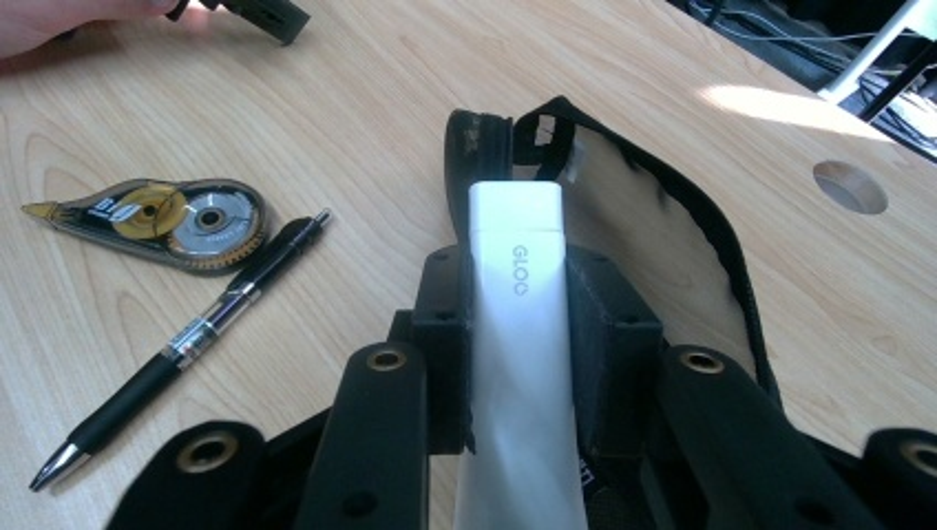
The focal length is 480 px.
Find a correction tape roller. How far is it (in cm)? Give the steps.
Position in the image: (184, 224)
Edges: (54, 226), (264, 226)
Size in the image = 264 − 54 = 210 px
True size ≈ 9.0 cm
Depth = focal length × true size ÷ size in the image = 480 × 9.0 ÷ 210 = 20.6 cm
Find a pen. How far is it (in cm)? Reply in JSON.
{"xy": [255, 279], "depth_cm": 21.0}
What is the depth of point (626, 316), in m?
0.08
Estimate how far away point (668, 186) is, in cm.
18.4
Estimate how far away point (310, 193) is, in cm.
25.2
